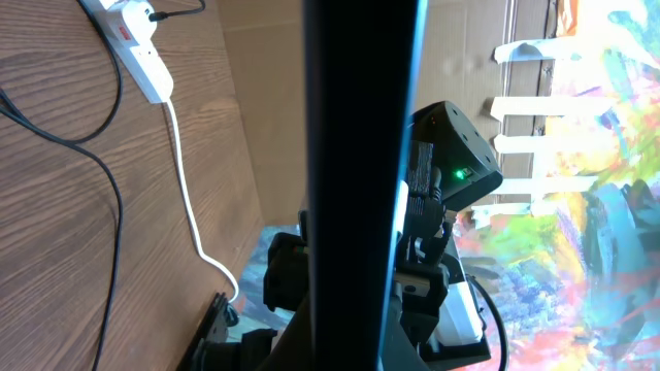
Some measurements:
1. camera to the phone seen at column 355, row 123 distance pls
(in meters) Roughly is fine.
Approximately 0.05 meters.
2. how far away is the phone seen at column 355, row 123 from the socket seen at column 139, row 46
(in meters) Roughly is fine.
Around 0.55 meters, point to point.
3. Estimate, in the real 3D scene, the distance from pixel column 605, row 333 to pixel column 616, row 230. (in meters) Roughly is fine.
~0.44 meters
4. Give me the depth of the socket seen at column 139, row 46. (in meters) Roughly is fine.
Roughly 0.48 meters from the viewpoint.
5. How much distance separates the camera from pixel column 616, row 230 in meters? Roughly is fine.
Depth: 1.08 meters.
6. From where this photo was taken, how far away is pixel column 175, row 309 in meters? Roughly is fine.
Close to 0.56 meters.
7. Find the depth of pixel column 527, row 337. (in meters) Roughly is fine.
Somewhere near 1.29 meters.
